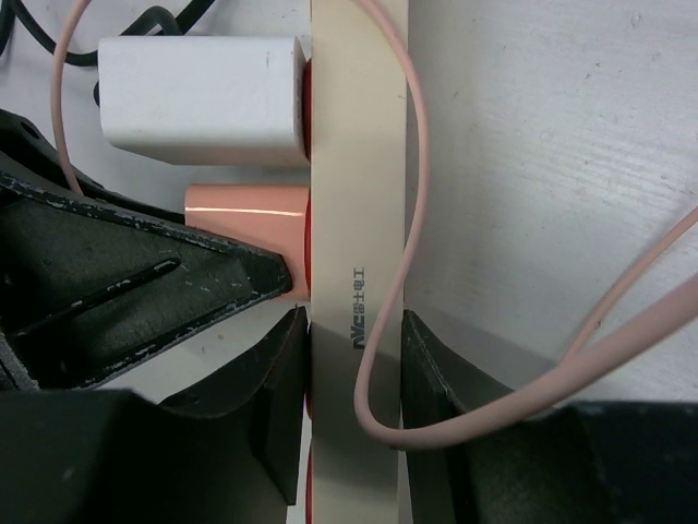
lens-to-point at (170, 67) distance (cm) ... 12.1
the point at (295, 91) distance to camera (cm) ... 12.1
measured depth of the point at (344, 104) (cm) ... 12.6
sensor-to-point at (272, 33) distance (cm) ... 19.3
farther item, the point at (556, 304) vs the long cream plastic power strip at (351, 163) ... point at (556, 304)
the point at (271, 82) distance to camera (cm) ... 12.1
